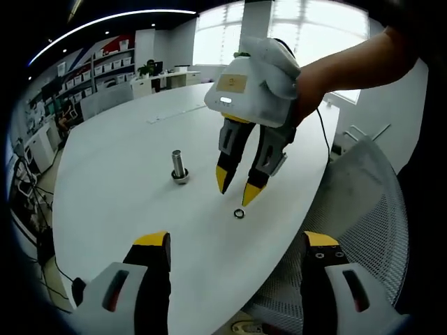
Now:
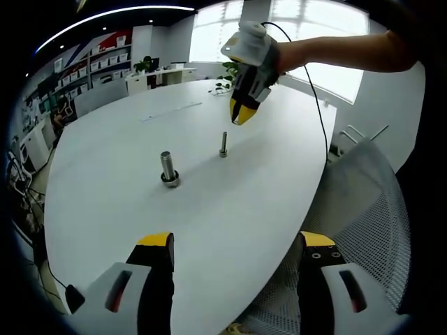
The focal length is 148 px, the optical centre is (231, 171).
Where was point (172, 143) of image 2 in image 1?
[181, 143]
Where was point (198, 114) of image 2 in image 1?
[204, 117]
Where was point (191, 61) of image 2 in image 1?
[194, 64]
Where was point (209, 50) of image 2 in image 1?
[213, 53]
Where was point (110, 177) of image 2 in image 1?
[120, 176]
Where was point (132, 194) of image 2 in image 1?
[142, 191]
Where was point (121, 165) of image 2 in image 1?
[131, 165]
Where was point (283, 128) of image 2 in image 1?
hidden
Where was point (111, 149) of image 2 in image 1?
[120, 149]
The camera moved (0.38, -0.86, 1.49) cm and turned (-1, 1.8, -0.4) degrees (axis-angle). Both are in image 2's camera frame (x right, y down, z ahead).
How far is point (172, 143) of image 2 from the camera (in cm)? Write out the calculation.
Same point in image 1: (181, 143)
Lens distortion: small
With the camera's turn undone = (181, 143) rotated by (1, -1.8, 0.4) degrees = (176, 140)
Parallax in x = 176 − 172 = 4 px, too small to triangulate
Estimated depth ≈ 36.0 cm
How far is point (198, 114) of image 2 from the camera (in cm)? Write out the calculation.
Same point in image 1: (204, 117)
Lens distortion: small
With the camera's turn undone = (204, 117) rotated by (1, -1.8, 0.4) degrees = (199, 113)
Parallax in x = 199 − 198 = 1 px, too small to triangulate
Estimated depth ≈ 51.6 cm
